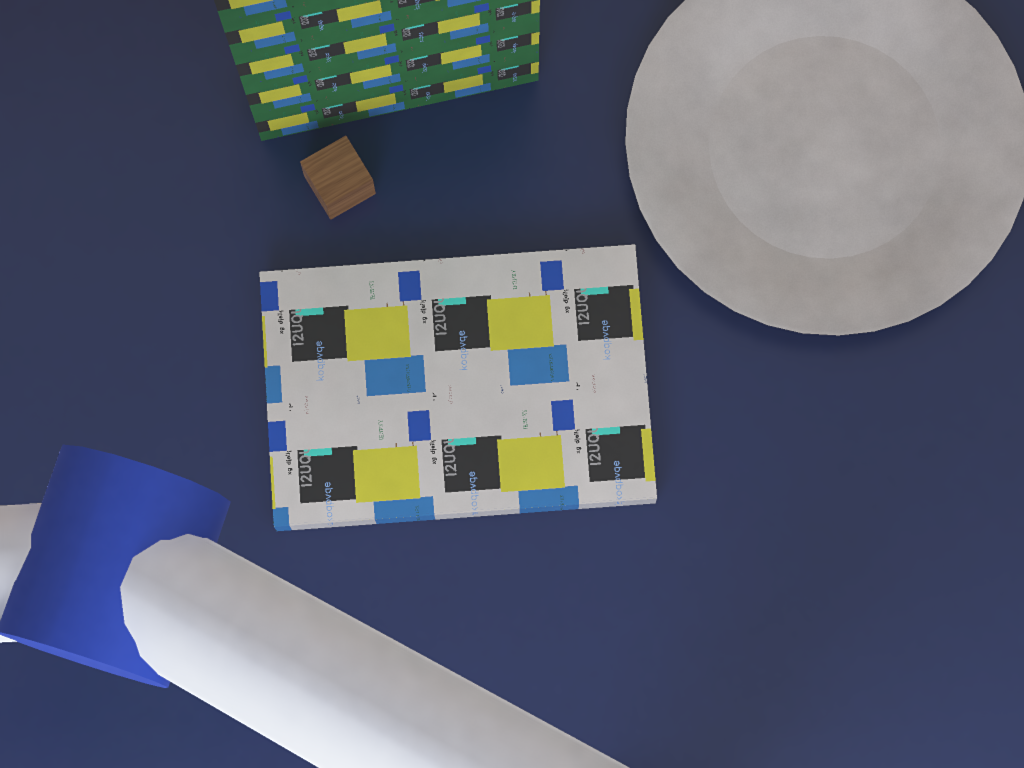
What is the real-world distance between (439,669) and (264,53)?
1.660 feet

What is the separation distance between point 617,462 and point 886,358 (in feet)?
0.631

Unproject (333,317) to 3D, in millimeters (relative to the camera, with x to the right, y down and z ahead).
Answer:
(-116, -43, 1689)

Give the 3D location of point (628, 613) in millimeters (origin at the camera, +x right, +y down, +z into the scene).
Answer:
(75, 147, 1670)

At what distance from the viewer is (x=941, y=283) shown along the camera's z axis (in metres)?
1.692

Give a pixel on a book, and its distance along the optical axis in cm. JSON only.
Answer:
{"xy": [456, 388], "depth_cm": 167.9}

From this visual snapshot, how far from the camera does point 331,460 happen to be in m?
1.670

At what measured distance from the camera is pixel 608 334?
1686 mm

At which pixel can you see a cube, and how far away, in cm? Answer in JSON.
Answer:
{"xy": [338, 177], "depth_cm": 169.3}

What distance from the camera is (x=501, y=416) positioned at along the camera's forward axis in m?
1.675

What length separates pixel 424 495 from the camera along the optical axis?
1665 mm

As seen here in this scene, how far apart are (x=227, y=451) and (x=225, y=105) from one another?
9.23 inches

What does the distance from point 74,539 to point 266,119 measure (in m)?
0.504

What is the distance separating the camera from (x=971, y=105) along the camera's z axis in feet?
5.660

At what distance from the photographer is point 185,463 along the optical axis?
5.549 ft

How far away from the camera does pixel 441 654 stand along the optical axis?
65.58 inches
